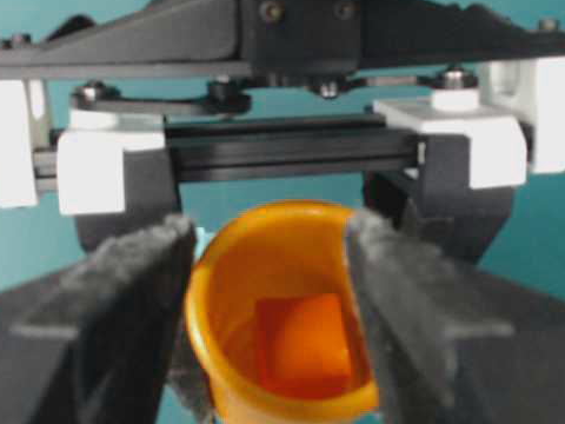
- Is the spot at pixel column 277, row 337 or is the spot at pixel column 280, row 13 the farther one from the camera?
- The spot at pixel column 277, row 337
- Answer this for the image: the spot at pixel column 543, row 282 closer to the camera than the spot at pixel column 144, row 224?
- No
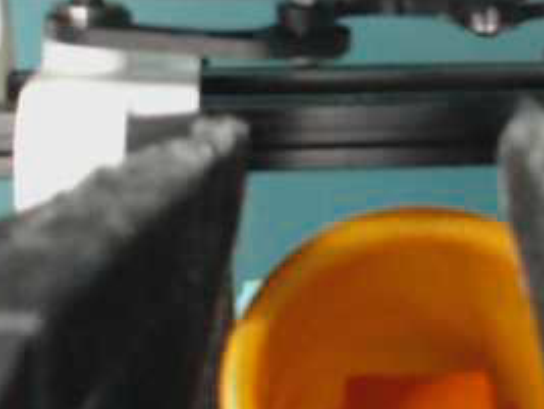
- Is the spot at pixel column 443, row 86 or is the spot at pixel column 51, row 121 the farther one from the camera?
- The spot at pixel column 443, row 86
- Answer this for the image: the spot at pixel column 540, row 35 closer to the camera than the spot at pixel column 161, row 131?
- No
